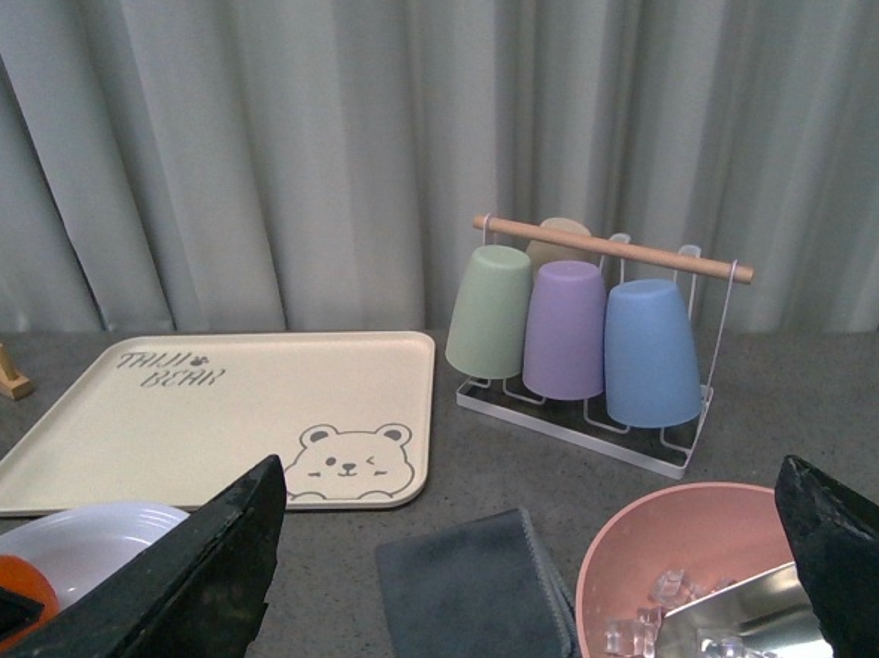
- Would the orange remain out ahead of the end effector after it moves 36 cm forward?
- no
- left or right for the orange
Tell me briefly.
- Hmm, left.
